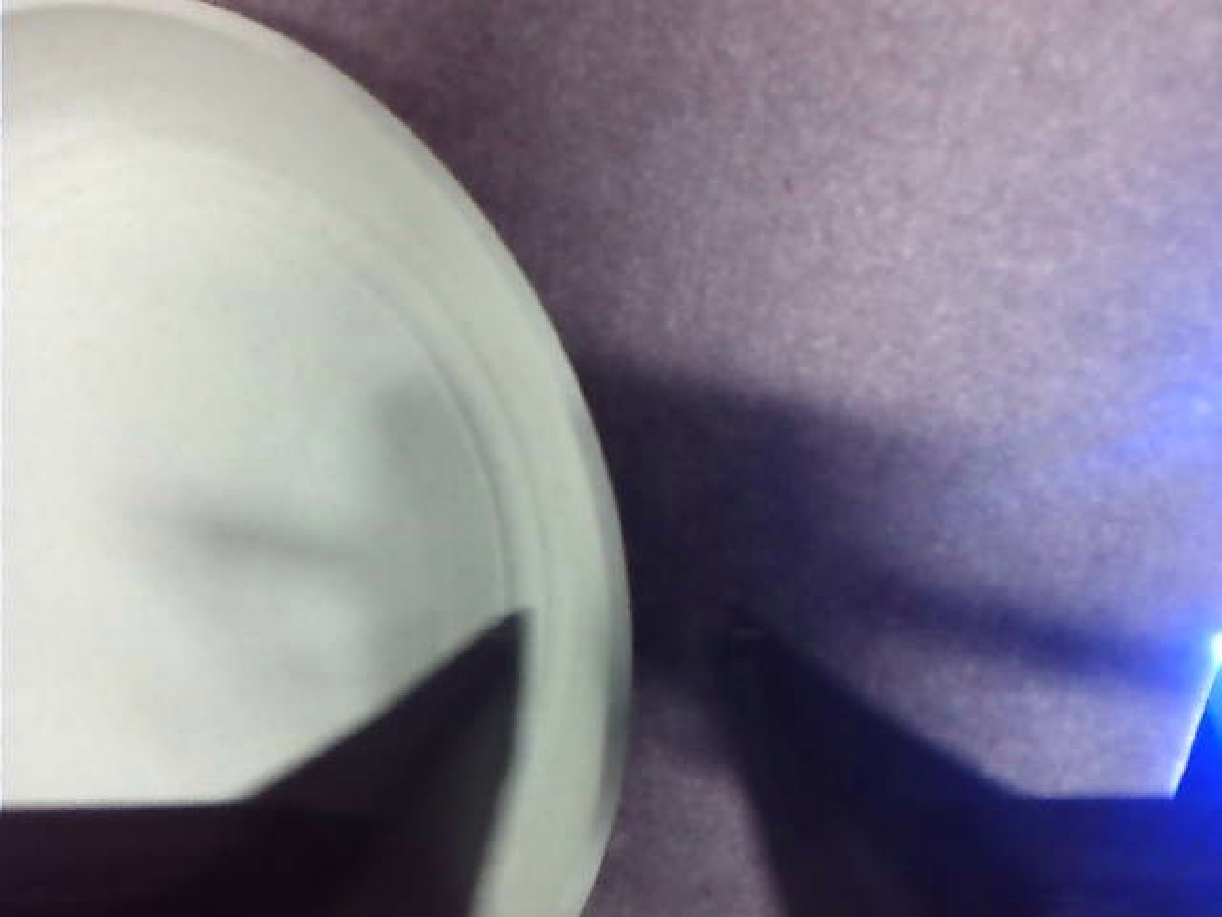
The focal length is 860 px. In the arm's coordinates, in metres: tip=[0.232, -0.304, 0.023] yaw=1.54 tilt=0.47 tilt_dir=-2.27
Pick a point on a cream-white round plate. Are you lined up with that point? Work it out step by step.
Cream-white round plate: at (302, 449)
Going straight down, the gripper lands at: (624, 635)
Offset right in the image: about -0.057 m
Offset up in the image: about 0.027 m
Image right, in the arm's axes = (cos(yaw), sin(yaw)) = (cos(1.54), sin(1.54)) = (0.031, 1.000)
Image up, in the arm's axes = (-sin(yaw), cos(yaw)) = (-1.000, 0.031)
Move = offset right * image right + offset up * image up = -0.057 * (0.031, 1.000) + 0.027 * (-1.000, 0.031) = (-0.029, -0.056) m
Target = tip + move = (0.232, -0.304) + (-0.029, -0.056) = (0.203, -0.360) m
Distance to move = sqrt((-0.029)^2 + (-0.056)^2) = 0.063 m
Lined up (within 0.02 m)? 0.063 >= 0.02, so no
